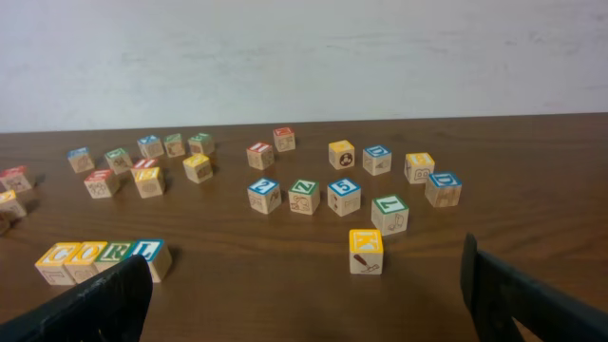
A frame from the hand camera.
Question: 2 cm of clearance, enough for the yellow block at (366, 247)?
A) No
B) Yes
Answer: A

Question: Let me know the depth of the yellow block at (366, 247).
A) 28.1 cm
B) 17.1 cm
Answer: A

